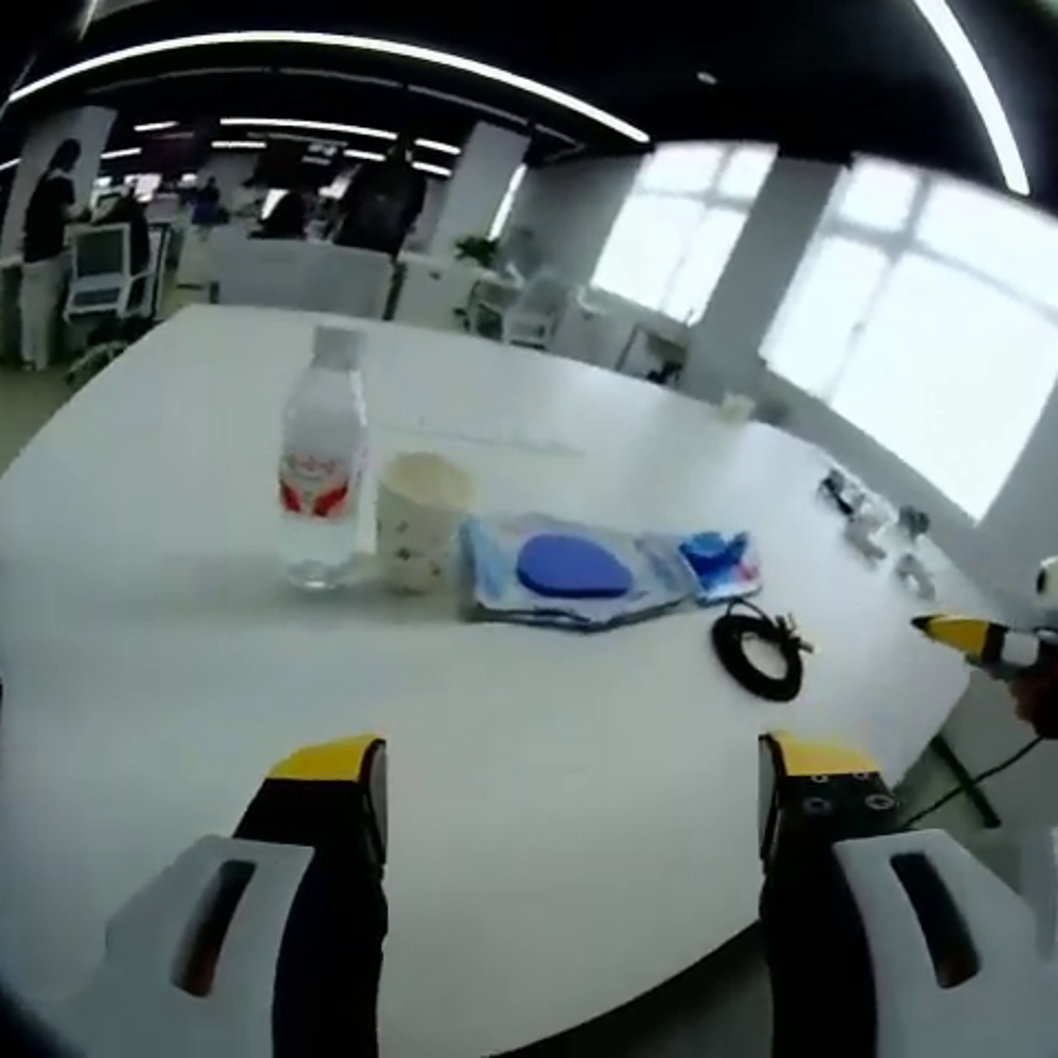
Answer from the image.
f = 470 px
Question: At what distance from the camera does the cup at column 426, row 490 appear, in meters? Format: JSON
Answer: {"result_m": 0.31}

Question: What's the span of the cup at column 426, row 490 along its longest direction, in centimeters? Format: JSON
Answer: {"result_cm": 10}

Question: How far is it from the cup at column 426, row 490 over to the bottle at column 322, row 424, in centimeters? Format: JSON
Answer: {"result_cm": 9}

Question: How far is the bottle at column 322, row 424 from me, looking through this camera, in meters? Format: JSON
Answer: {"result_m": 0.23}

